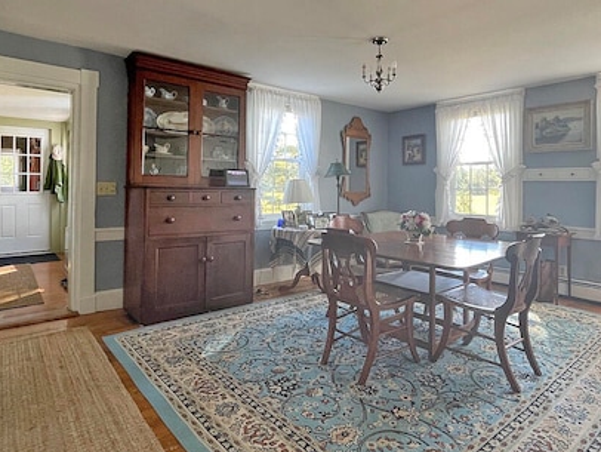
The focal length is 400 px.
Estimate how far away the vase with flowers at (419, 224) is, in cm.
317.6
